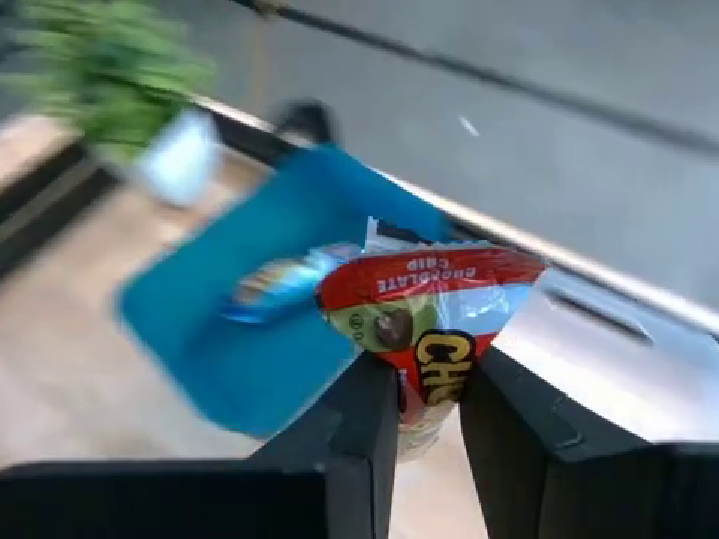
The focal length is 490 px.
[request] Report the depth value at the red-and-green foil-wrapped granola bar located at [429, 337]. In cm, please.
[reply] 8.5
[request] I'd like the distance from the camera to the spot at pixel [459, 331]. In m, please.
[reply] 0.085
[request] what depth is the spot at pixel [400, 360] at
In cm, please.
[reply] 8.8
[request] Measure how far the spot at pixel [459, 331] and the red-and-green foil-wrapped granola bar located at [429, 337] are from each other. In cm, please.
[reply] 0.5
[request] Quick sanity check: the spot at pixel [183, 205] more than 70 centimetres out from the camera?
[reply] No.
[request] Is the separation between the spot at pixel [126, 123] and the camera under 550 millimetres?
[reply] Yes.
